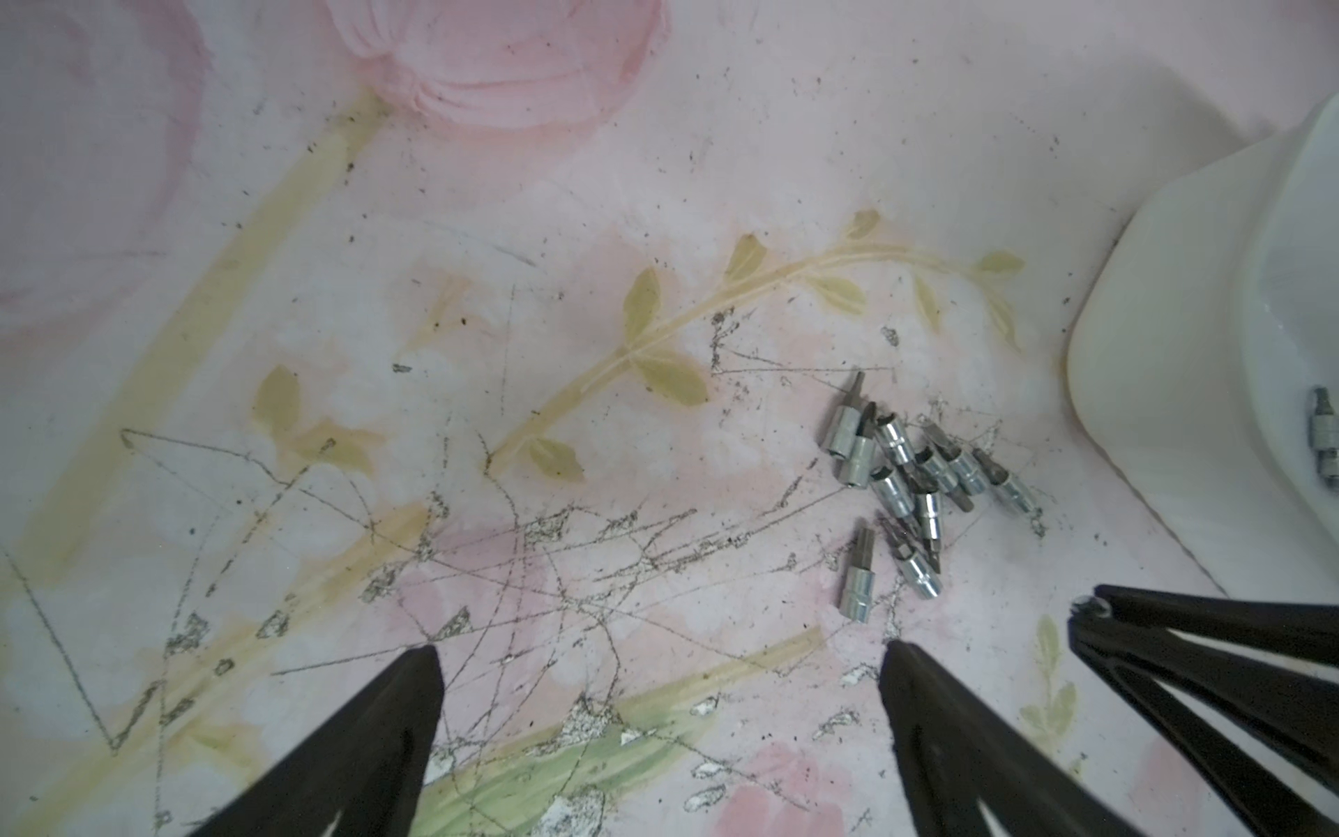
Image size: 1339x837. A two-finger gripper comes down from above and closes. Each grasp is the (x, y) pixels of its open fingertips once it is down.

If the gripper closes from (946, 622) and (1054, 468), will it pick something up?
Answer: No

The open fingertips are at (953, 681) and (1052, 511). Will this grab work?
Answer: No

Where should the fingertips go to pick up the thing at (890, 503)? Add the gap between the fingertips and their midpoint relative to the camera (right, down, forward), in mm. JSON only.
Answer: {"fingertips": [[888, 604], [1003, 442]], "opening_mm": 87, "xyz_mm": [121, 44, 198]}

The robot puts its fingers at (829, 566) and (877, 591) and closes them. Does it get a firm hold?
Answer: Yes

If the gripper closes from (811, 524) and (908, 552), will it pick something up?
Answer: No

